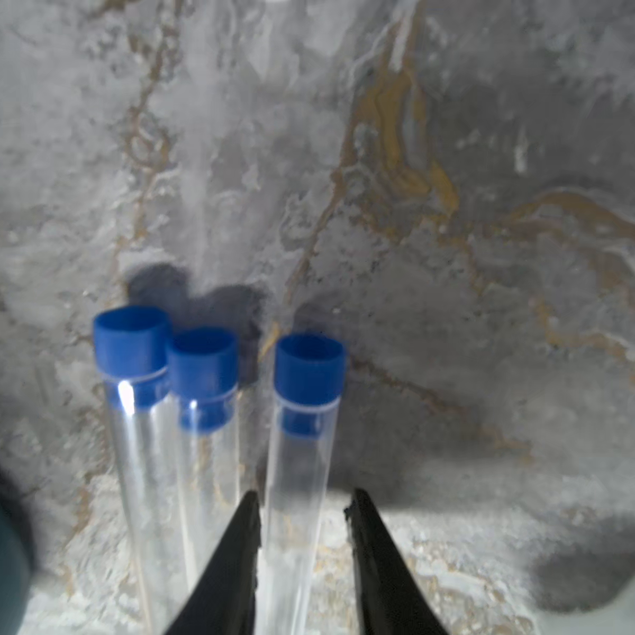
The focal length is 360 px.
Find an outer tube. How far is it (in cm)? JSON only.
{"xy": [299, 438], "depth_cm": 8.7}
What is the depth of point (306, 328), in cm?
8.4
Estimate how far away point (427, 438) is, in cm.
9.1
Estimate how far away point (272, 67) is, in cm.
6.9
